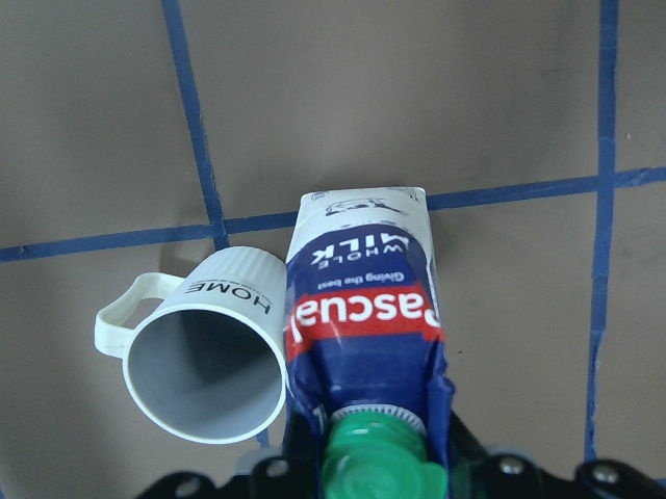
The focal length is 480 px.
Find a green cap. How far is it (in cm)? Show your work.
Location: (376, 452)
Endpoints: (325, 455), (426, 455)
Size in pixels = 426 − 325 = 101 px
Actual size ≈ 2.7 cm
Depth = focal length × actual size / size in pixels = 480 × 2.7 / 101 = 12.8 cm
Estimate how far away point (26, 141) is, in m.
0.30
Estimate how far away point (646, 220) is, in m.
0.30
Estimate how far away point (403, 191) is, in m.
0.27
